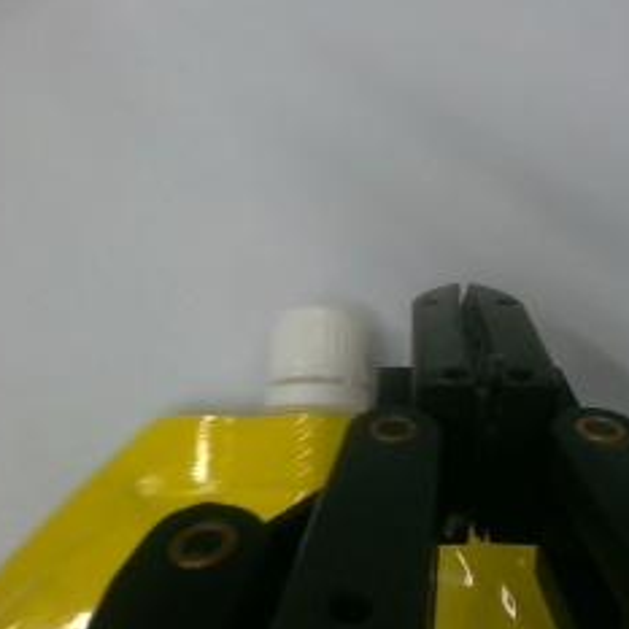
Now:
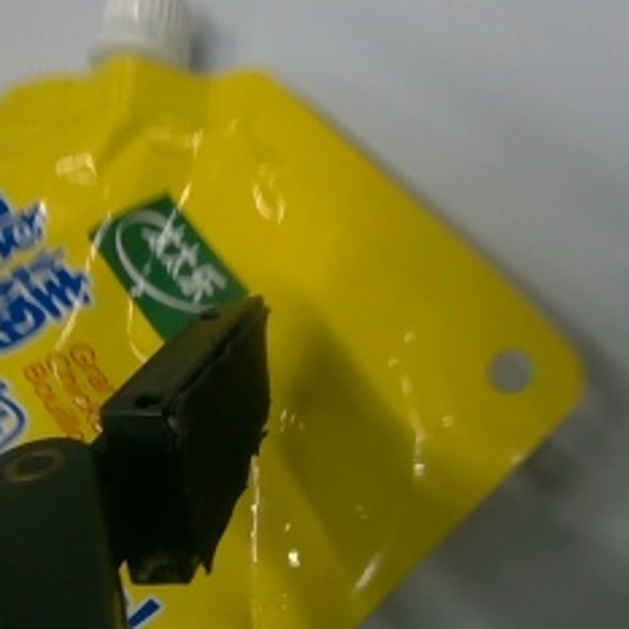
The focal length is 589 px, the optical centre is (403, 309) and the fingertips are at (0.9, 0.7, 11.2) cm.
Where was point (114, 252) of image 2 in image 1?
out of view
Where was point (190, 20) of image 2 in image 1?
[363, 326]
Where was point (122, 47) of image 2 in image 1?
[293, 407]
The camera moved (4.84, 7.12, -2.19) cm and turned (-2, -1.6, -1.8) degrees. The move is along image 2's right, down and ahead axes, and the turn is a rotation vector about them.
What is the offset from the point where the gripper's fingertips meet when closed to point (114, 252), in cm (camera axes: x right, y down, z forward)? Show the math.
Same point in image 1: out of view, so can't triangulate
Depth by eye ≈ 12.5 cm
Right of the camera = (x - centre x) × depth / focal length = (114 - 403) × 12.5 / 589 = -6.1 cm
Down from the camera = (y - centre y) × depth / focal length = (252 - 309) × 12.5 / 589 = -1.2 cm
Offset = (right, down, depth) - fingertips = (-6.1, -1.2, 12.5) - (0.9, 0.7, 11.2) = (-7.0, -1.9, 1.3) cm
Between the fingers? no
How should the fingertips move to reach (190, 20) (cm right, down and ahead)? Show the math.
Same point in image 1: (363, 326)
Lens distortion: small
Corrected for the turn = (363, 326) rotated by (2, 1.6, 1.8) degrees = (379, 304)
Parallax in y = 304 - 20 = 284 px
Pixels from centre = 304 - 309 = -5 px
Depth = (focal length × move down - pixels from centre × move ahead) / parallax = (589 × 7.12 - (-5) × (-2.19)) / 284 = (4193.68 - 10.95) / 284 = 4182.73 / 284 = 14.7 cm
Right of the camera = (x - centre x) × depth / focal length = (190 - 403) × 14.7 / 589 = -5.3 cm
Down from the camera = (y - centre y) × depth / focal length = (20 - 309) × 14.7 / 589 = -7.2 cm
Offset = (right, down, depth) - fingertips = (-5.3, -7.2, 14.7) - (0.9, 0.7, 11.2) = (-6.2, -7.9, 3.5) cm
Between the fingers? no
